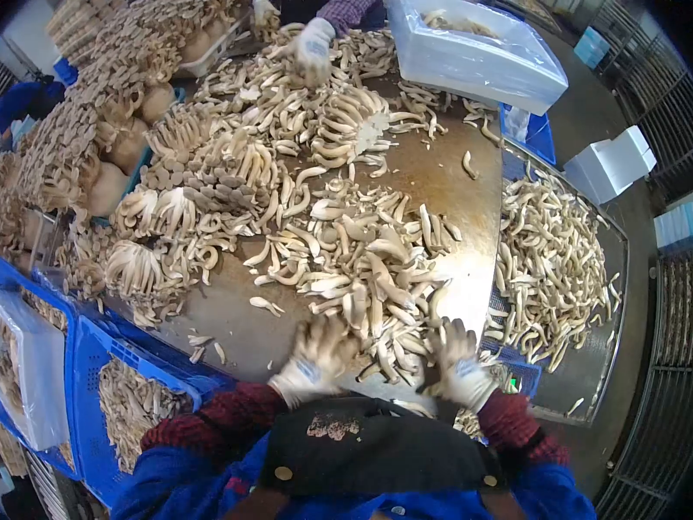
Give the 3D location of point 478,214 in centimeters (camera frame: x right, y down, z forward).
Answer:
(29.7, -10.4, 54.5)

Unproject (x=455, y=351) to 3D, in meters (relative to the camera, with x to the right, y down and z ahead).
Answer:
(0.201, 0.164, 0.439)

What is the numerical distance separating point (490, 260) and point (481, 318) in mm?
126

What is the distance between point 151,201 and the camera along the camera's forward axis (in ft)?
1.420

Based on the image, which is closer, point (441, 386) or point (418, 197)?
point (441, 386)

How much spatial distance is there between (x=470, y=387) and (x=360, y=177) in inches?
18.37

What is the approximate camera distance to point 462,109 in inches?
24.32

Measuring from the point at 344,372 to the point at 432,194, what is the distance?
0.406m

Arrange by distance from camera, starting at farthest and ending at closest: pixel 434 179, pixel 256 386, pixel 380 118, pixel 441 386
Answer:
1. pixel 434 179
2. pixel 380 118
3. pixel 441 386
4. pixel 256 386

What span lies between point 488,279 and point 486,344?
20.6cm

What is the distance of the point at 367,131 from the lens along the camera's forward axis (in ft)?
1.649

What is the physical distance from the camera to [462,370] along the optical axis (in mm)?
399

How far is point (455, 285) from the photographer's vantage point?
20.02 inches

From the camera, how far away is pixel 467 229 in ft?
1.759

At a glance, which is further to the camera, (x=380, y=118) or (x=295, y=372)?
(x=380, y=118)

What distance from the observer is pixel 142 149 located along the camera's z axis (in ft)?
1.604

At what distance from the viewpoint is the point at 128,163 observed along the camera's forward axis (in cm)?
47.3

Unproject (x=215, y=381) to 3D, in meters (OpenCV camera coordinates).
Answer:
(-0.257, 0.238, 0.439)

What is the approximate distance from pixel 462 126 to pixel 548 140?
1.577m

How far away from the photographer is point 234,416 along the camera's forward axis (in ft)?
1.008

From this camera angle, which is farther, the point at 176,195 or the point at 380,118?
the point at 380,118

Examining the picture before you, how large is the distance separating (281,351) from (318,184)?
13.92 inches

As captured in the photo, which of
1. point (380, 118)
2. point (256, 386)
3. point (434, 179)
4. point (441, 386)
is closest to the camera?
point (256, 386)
